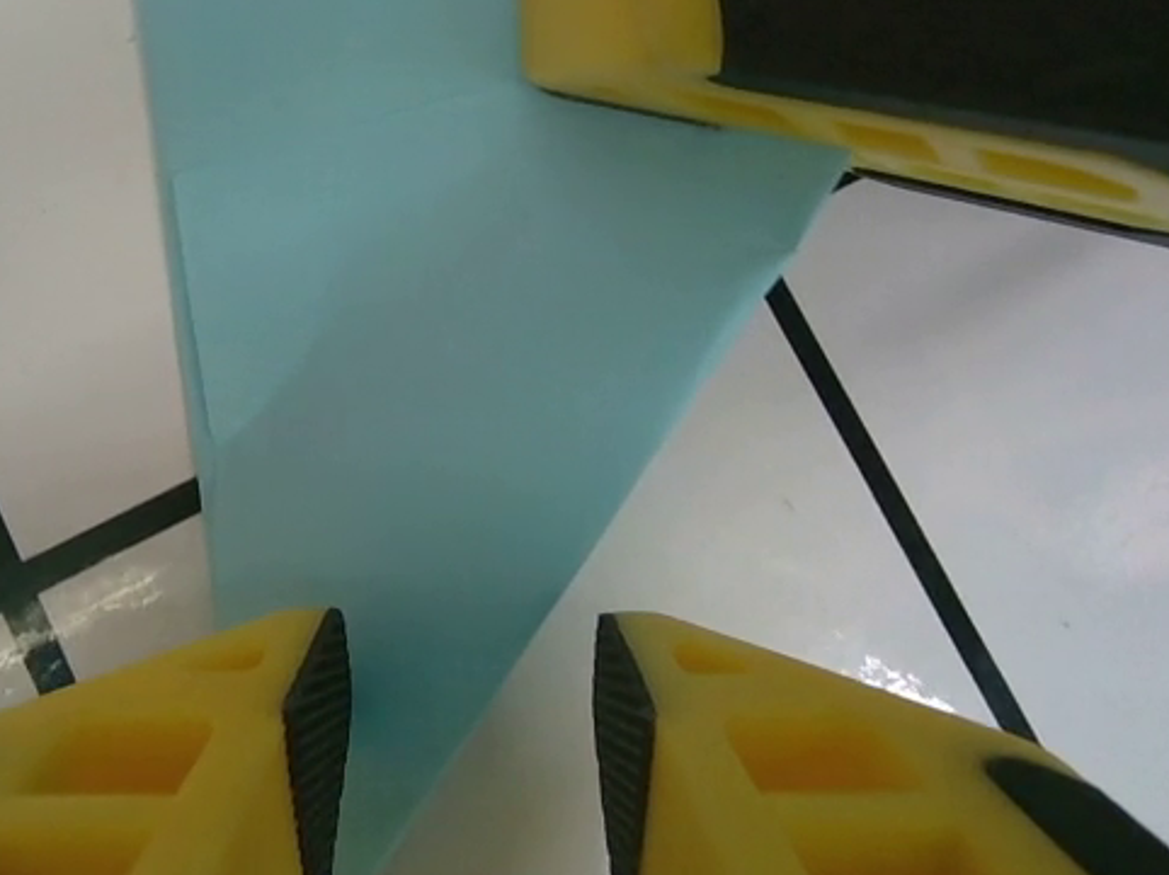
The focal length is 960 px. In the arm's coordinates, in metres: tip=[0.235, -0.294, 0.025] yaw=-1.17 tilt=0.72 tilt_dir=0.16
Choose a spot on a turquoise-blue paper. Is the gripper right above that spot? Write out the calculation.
Turquoise-blue paper: pixel (466, 287)
Where the gripper would land: (439, 636)
Gap right in the picture ≈ 0.003 m
Gap up in the picture ≈ 0.041 m
Picture right, in the arm's axes = (cos(yaw), sin(yaw)) = (cos(-1.17), sin(-1.17)) = (0.390, -0.921)
Picture up, in the arm's axes = (-sin(yaw), cos(yaw)) = (0.921, 0.390)
Move = gap right × picture right + gap up × picture up = 0.003 × (0.390, -0.921) + 0.041 × (0.921, 0.390) = (0.039, 0.013) m
Goal = tip + move = (0.235, -0.294) + (0.039, 0.013) = (0.274, -0.281) m
Length of the move = √(0.039² + 0.013²) = 0.041 m
Lined up (within 0.02 m)? 0.041 ≥ 0.02, so no
